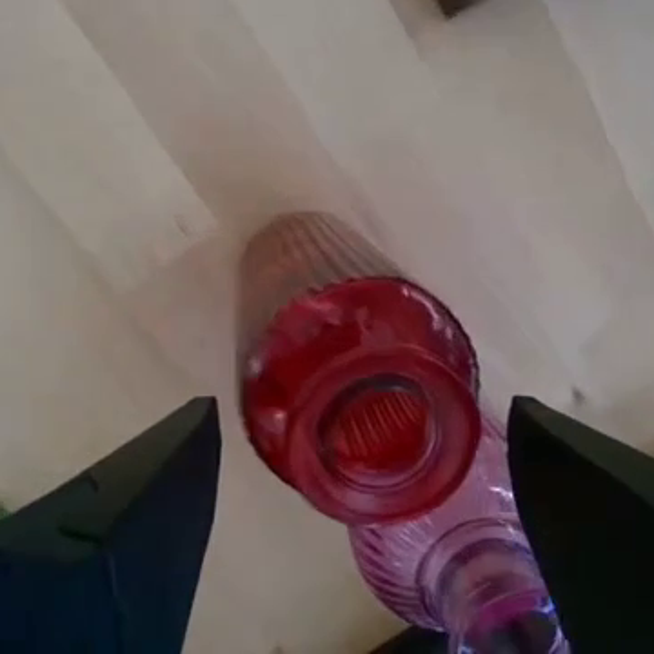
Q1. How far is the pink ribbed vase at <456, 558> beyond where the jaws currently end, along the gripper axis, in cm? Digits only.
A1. 2

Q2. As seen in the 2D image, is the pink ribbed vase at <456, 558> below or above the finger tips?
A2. below

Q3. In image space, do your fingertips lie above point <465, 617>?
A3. yes

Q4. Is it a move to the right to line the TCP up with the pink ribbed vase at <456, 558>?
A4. yes

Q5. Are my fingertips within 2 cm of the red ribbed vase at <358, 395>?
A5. yes

